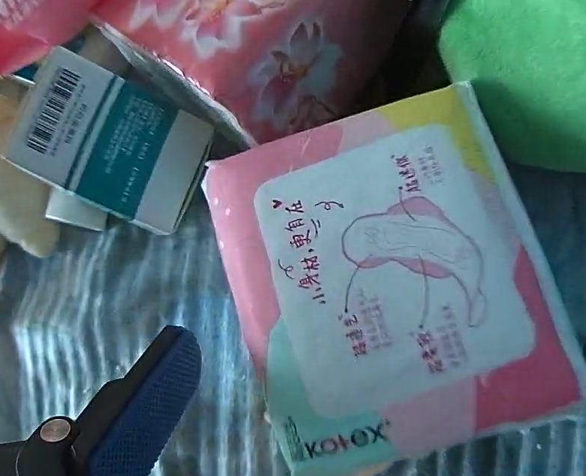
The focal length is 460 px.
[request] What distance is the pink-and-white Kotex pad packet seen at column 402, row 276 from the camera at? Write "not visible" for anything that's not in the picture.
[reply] 91 mm
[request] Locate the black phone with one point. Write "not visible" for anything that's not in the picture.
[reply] not visible
